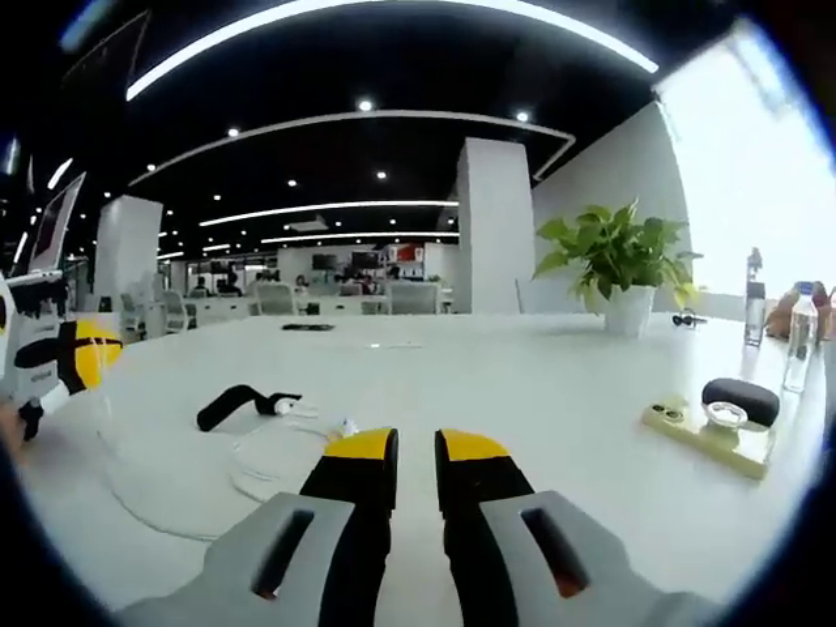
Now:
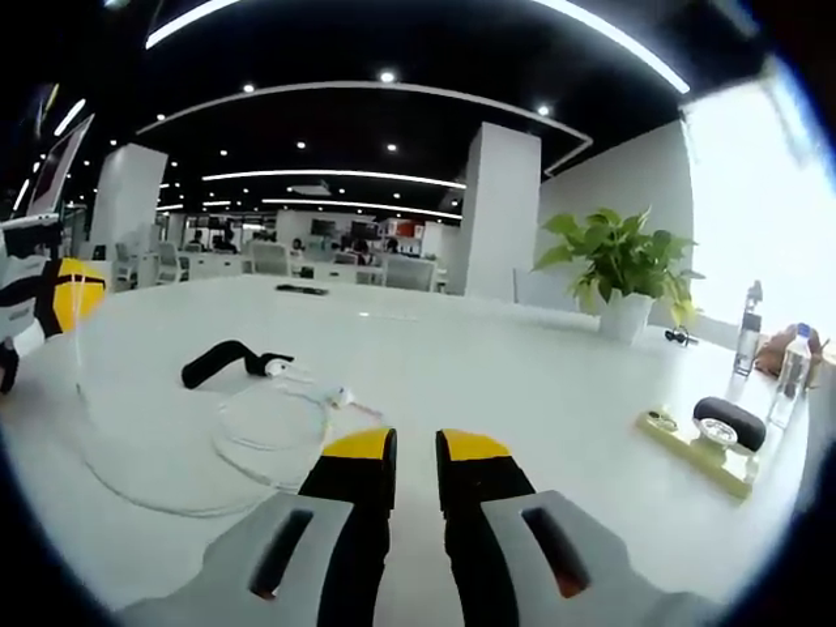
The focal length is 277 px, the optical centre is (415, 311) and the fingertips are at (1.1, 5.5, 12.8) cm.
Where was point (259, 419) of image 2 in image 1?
[271, 455]
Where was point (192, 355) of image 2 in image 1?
[206, 402]
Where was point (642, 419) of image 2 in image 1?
[646, 415]
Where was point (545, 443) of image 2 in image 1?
[548, 451]
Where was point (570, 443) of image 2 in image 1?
[573, 448]
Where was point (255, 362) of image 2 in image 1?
[264, 403]
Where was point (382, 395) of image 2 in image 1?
[386, 422]
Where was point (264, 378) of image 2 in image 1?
[274, 417]
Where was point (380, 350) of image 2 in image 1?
[386, 379]
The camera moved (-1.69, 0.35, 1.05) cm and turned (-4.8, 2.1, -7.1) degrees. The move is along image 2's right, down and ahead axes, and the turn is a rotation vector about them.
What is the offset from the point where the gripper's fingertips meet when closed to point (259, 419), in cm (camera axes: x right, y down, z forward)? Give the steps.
Match in image 1: (271, 455)
Lens distortion: too large to triangulate
Depth by eye ~ 15.8 cm
Right of the camera ~ -10.8 cm
Down from the camera ~ 7.5 cm
From the fingertips = (right, down, depth) - fingertips = (-10.8, 7.5, 15.8) - (1.1, 5.5, 12.8) = (-11.9, 2.0, 3.0) cm
Would the fingertips close on that exact spot? no
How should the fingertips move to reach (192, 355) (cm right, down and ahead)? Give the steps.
Match in image 1: (206, 402)
Lens distortion: too large to triangulate
Depth by eye ~ 21.4 cm
Right of the camera ~ -23.0 cm
Down from the camera ~ 4.6 cm
From the fingertips = (right, down, depth) - fingertips = (-23.0, 4.6, 21.4) - (1.1, 5.5, 12.8) = (-24.1, -0.9, 8.6) cm
Would the fingertips close on that exact spot? no
